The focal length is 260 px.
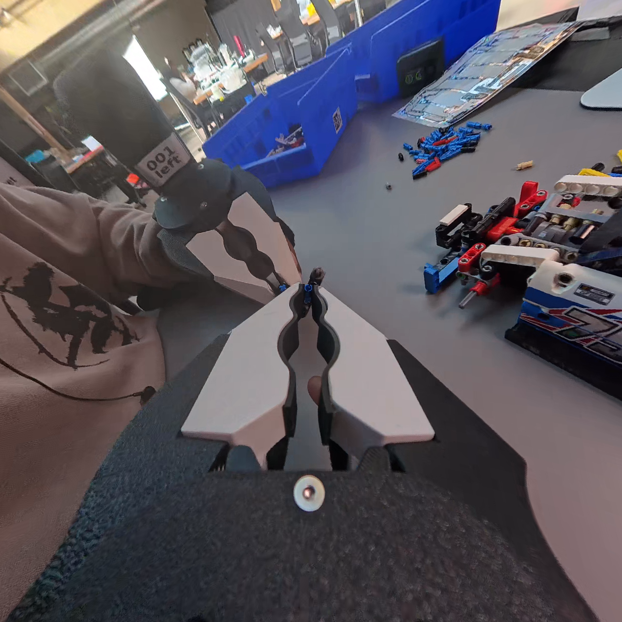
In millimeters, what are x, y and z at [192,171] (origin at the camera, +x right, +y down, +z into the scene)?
(-99, -117, 218)

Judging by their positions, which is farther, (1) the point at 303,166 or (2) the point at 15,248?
(1) the point at 303,166

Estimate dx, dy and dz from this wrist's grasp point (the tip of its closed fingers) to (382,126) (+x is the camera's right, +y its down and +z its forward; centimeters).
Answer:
(12.5, -30.7, 30.3)

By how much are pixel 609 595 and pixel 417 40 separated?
2.341ft

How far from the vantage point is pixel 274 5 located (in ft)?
15.74

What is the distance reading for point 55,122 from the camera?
4.51m

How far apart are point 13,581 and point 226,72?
115.83 inches

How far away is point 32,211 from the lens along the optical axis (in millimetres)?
291

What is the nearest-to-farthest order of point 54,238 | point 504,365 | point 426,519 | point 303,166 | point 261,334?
point 426,519, point 261,334, point 504,365, point 54,238, point 303,166

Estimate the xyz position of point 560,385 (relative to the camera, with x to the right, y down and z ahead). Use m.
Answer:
(0.135, 0.040, 0.141)

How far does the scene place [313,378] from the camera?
19.7 centimetres

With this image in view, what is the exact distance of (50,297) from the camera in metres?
0.25

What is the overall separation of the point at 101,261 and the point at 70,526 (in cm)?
29.8

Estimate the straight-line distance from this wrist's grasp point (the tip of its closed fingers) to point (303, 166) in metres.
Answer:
0.35

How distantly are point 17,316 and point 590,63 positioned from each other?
2.175ft

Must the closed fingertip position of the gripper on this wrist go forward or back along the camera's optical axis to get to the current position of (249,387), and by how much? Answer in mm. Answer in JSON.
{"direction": "back", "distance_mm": 77}

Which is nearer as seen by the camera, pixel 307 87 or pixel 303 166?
pixel 303 166

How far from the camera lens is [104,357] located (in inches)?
9.91

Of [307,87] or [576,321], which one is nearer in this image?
[576,321]

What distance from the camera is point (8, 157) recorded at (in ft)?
1.75

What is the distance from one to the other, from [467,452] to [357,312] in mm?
170

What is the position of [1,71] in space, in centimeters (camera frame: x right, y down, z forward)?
(-507.5, -392.8, 427.8)

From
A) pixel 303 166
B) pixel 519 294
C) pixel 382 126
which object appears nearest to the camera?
pixel 519 294

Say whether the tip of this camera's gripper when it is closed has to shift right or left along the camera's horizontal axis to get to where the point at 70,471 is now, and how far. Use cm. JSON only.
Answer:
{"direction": "left", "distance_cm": 16.2}

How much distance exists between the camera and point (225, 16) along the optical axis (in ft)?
15.98

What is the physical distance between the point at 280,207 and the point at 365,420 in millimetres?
409

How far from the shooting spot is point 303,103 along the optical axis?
371 mm
